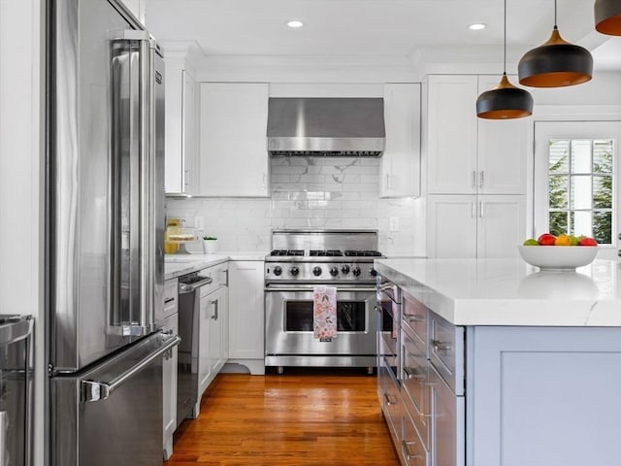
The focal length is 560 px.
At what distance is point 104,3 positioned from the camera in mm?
1574

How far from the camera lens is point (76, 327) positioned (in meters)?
1.40

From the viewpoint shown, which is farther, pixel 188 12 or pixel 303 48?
pixel 303 48

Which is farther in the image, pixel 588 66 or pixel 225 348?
pixel 225 348

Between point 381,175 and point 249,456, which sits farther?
point 381,175

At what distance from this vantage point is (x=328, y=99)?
4617 millimetres

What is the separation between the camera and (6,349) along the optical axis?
1213 millimetres

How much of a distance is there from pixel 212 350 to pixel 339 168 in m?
2.06

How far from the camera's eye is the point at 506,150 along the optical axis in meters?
4.46

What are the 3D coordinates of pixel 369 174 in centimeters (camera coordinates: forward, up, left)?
(493, 52, -52)

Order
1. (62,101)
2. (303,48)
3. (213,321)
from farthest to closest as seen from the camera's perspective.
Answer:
1. (303,48)
2. (213,321)
3. (62,101)

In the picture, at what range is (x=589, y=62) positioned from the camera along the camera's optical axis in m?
2.21

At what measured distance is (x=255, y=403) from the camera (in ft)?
11.7

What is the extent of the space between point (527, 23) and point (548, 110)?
1375 millimetres

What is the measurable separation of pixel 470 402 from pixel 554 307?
299mm

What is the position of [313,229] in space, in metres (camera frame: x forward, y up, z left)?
(4.92, 0.03, -0.03)

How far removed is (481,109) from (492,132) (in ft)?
5.49

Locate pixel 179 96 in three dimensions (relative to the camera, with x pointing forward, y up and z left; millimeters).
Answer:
(4277, 1042, 997)

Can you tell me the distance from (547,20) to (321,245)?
2.44 meters

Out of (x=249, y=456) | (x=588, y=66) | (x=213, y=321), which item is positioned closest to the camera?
(x=588, y=66)

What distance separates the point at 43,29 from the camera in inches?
52.8

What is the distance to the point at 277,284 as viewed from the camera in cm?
433

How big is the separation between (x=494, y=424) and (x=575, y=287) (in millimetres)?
506
